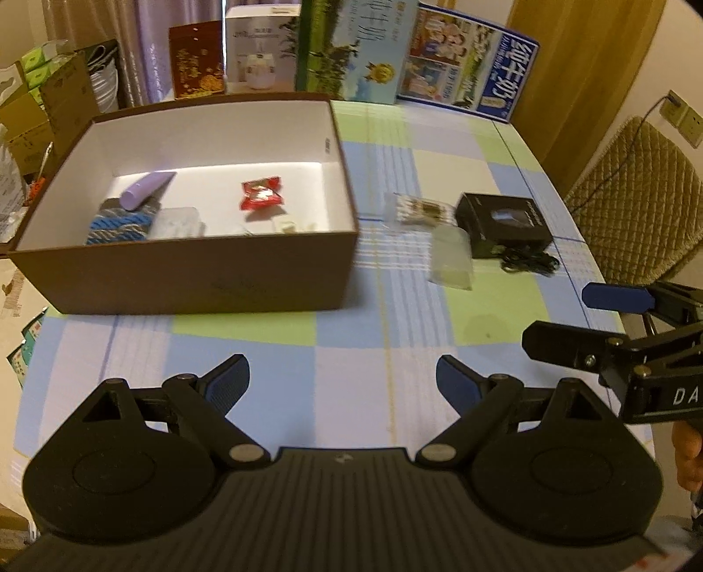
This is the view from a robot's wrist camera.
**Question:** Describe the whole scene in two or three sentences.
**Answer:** A table covered with a blue, green and white checked cloth holds a large brown box with a white interior and a few small items inside. To its right are a black box, a coiled black cable and a translucent container, with colourful printed packages lined up along the back. A black two-jawed gripper reaches in from the bottom, and part of another black device with a hand near it shows at the right edge.

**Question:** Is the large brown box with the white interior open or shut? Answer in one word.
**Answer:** Open

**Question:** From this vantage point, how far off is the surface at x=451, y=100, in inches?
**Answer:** The camera sees the surface at x=451, y=100 at a depth of 23.9 inches.

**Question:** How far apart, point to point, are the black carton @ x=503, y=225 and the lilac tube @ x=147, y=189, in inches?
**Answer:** The distance of the black carton @ x=503, y=225 from the lilac tube @ x=147, y=189 is about 17.9 inches.

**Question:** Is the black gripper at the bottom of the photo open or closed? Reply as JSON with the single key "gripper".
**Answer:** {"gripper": "open"}

